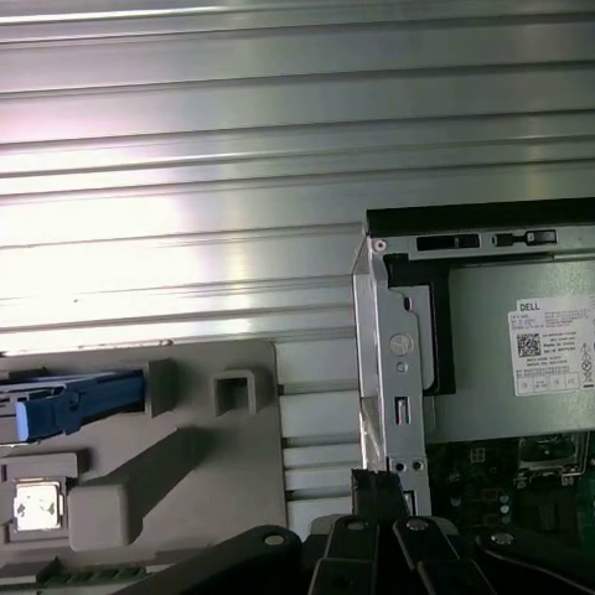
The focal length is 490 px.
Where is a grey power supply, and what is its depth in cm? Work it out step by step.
Position in the image: (572, 341)
Endpoints: (560, 258), (574, 430)
Span in pixels = √((574 − 560)² + (430 − 258)²) = 173 px
Actual span ≈ 7.7 cm
Depth = focal length × actual span / span in pixels = 490 × 7.7 / 173 = 21.8 cm
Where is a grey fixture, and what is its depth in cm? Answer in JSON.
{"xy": [138, 496], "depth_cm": 24.0}
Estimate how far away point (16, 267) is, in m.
0.370
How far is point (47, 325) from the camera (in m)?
0.369
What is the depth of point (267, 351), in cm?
36.7
